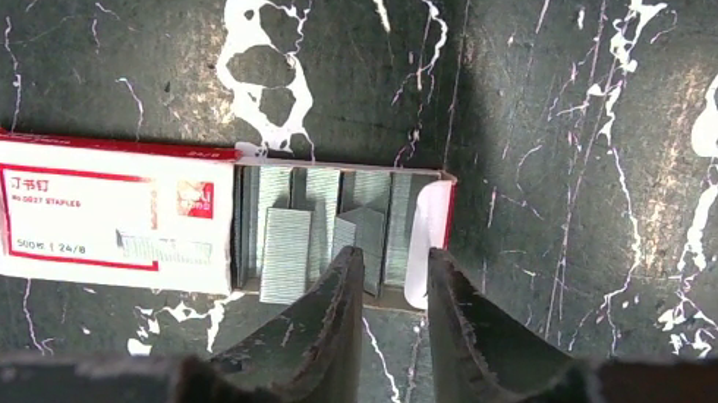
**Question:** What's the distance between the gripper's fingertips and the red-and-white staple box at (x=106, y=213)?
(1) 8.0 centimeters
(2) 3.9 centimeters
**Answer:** 1

